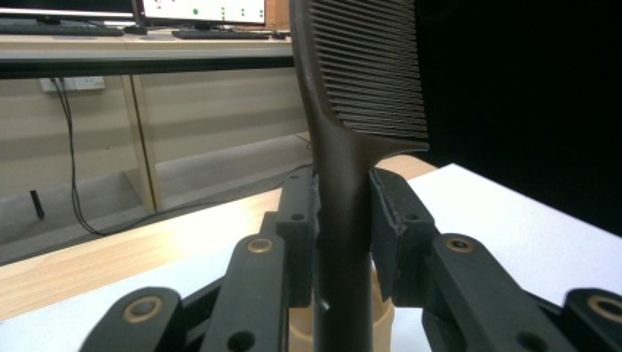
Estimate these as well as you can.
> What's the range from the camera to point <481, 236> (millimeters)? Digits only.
379
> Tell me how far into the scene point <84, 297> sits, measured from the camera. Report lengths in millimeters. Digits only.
263
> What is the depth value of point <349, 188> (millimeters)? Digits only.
93
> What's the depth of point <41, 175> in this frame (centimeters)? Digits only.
107.8
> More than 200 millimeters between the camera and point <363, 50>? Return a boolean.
False
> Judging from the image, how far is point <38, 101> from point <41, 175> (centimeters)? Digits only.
25.6
